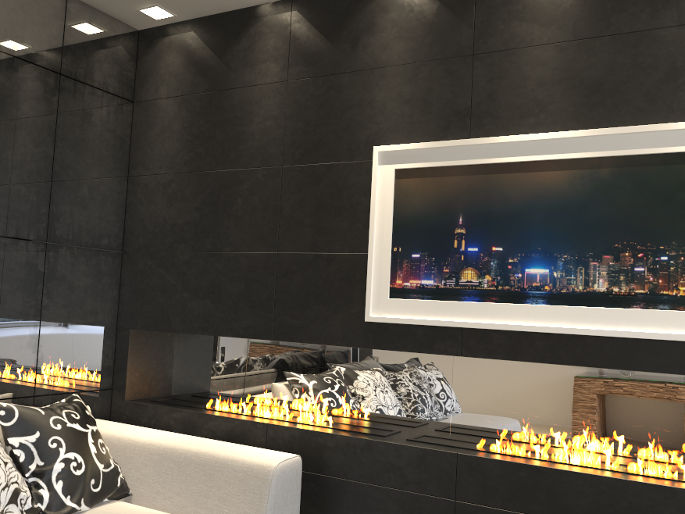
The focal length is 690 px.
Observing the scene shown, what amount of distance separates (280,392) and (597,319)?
1652 mm

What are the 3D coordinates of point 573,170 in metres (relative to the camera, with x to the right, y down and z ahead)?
(0.92, -0.34, 2.77)

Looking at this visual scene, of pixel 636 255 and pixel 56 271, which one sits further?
pixel 56 271

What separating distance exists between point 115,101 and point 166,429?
1845 millimetres

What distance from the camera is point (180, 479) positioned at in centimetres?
306

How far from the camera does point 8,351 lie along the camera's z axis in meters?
3.32

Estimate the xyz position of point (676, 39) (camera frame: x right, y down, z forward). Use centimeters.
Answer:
(126, -82, 265)

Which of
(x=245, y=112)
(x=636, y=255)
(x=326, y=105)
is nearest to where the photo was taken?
(x=636, y=255)

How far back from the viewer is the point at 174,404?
380 cm

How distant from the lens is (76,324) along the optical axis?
12.0 ft

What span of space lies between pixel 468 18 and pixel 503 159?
2.20 feet

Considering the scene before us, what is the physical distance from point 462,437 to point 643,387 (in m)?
0.84

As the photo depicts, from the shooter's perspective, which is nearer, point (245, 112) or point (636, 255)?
point (636, 255)

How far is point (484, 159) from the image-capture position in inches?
116

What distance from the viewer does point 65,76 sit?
359 cm

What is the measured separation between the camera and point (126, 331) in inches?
153

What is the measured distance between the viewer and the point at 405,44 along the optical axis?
3195 millimetres

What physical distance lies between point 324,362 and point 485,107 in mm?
1553

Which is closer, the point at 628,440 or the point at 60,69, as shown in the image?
the point at 628,440

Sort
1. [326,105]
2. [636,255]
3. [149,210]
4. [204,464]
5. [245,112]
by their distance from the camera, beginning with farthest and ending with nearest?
1. [149,210]
2. [245,112]
3. [326,105]
4. [204,464]
5. [636,255]

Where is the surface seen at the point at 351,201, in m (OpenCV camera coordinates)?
(0.04, -0.26, 3.26)

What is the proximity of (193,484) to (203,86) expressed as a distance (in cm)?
207

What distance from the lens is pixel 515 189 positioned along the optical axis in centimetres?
288
